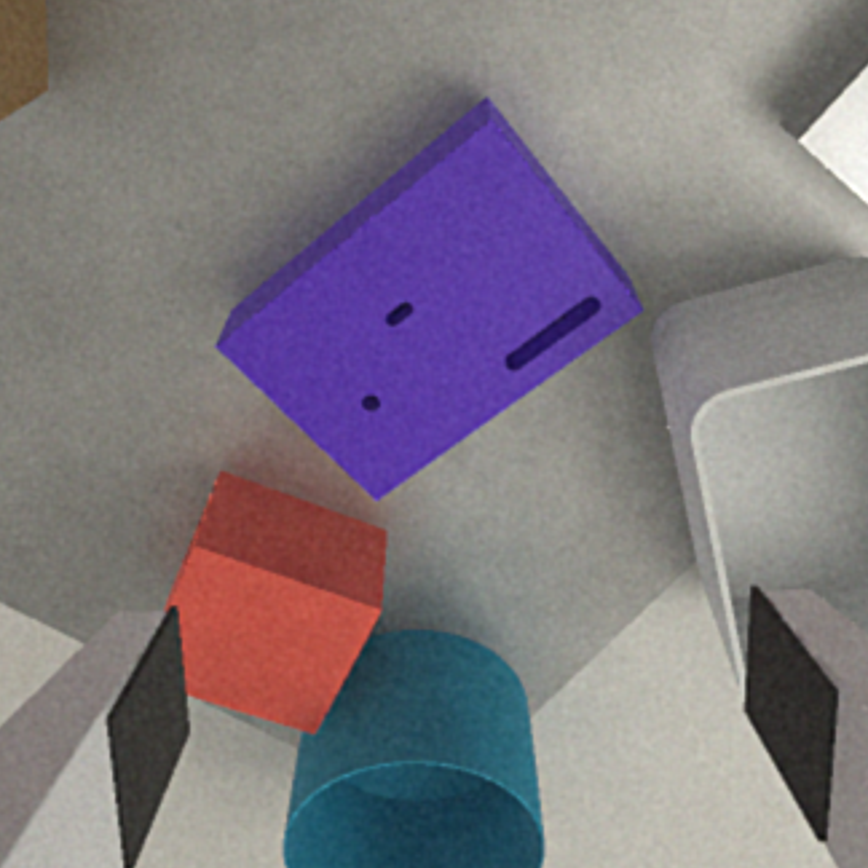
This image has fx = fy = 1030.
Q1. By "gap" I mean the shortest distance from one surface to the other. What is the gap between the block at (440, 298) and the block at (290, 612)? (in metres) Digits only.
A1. 0.033

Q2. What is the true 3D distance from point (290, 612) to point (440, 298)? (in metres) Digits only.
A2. 0.139

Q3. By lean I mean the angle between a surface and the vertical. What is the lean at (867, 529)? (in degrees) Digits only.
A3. 90

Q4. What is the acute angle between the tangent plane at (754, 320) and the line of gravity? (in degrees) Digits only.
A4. 0

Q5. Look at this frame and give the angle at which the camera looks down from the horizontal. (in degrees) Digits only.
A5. 60

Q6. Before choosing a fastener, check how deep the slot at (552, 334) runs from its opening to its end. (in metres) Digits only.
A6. 0.014

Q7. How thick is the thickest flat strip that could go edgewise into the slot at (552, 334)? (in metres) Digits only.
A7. 0.008

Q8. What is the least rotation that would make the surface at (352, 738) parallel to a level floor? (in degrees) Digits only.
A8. 90

